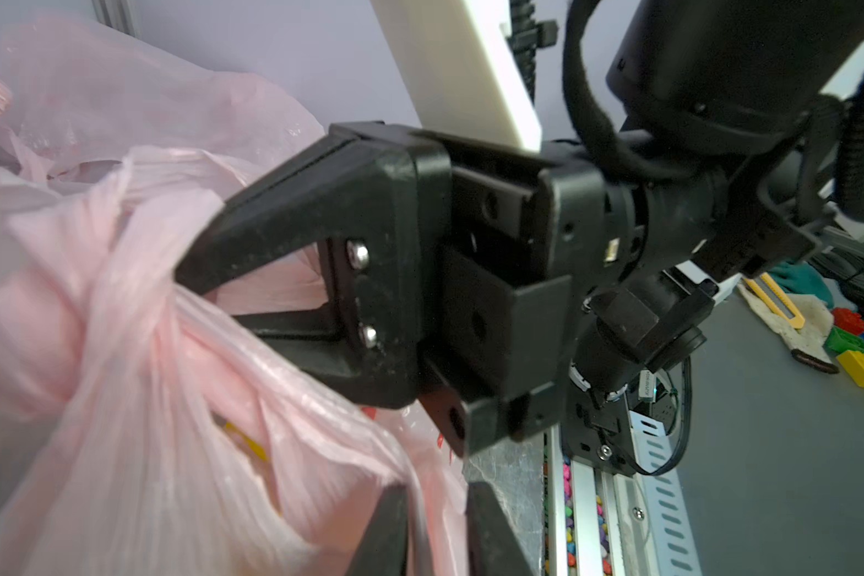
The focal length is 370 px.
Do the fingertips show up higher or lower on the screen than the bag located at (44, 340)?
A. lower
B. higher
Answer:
A. lower
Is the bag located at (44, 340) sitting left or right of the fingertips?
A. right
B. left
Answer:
B. left
